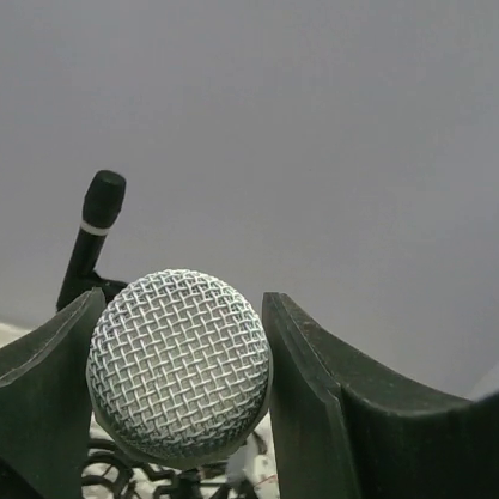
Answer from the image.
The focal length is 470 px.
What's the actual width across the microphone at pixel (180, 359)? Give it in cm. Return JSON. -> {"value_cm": 4.5}
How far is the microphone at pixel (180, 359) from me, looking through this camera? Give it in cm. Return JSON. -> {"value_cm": 11.1}
